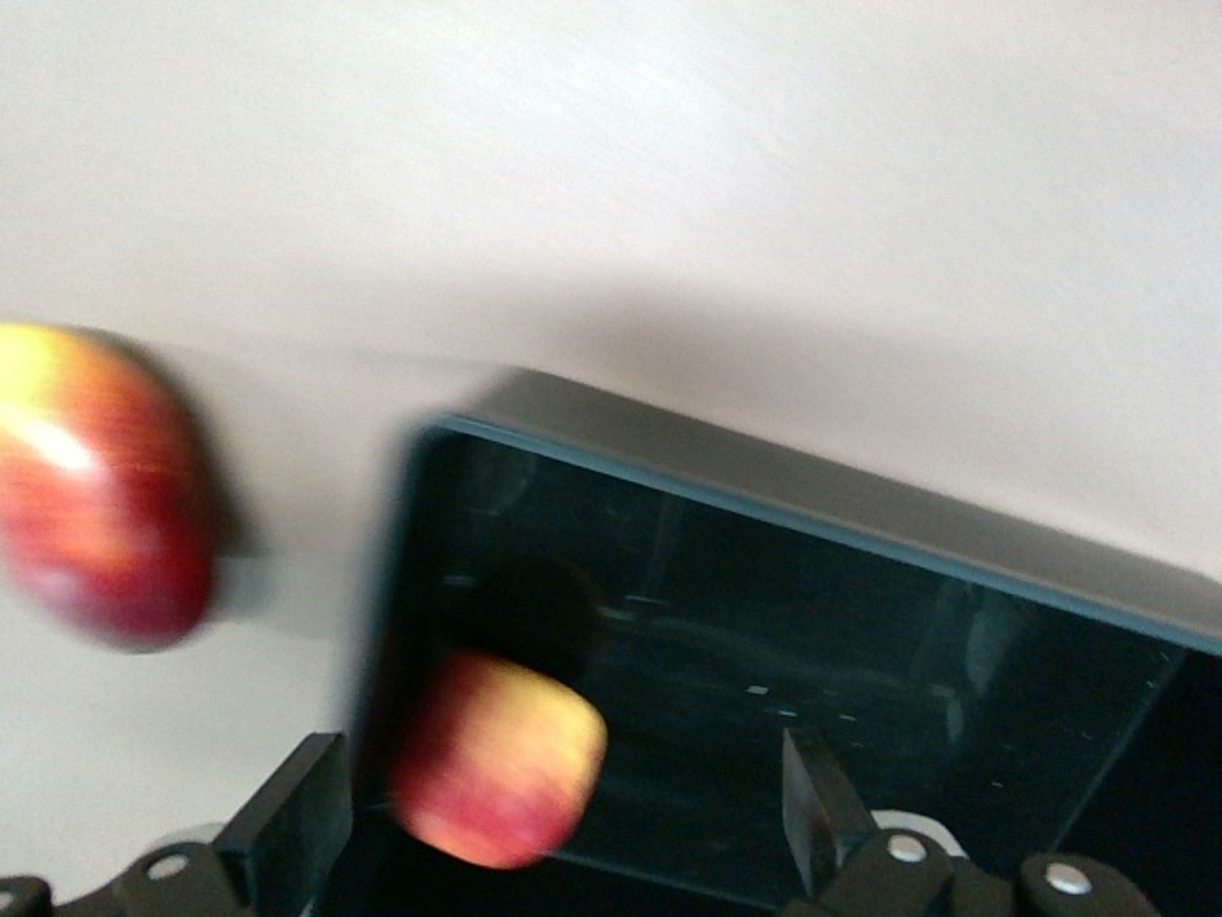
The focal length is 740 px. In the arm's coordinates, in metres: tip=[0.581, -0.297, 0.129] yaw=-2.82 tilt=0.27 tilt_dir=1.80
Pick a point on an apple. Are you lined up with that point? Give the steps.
Apple: pixel (493, 772)
Where the gripper would land: (598, 507)
Offset right in the image ≈ -0.037 m
Offset up in the image ≈ -0.079 m
Image right, in the arm's axes = (cos(yaw), sin(yaw)) = (cos(-2.82), sin(-2.82)) = (-0.949, -0.316)
Image up, in the arm's axes = (-sin(yaw), cos(yaw)) = (0.316, -0.949)
Move = offset right × image right + offset up × image up = -0.037 × (-0.949, -0.316) + (-0.079) × (0.316, -0.949) = (0.010, 0.087) m
Goal = tip + move = (0.581, -0.297) + (0.010, 0.087) = (0.591, -0.210) m
Length of the move = √(0.010² + 0.087²) = 0.088 m
Lined up (within 0.02 m)? 0.088 ≥ 0.02, so no
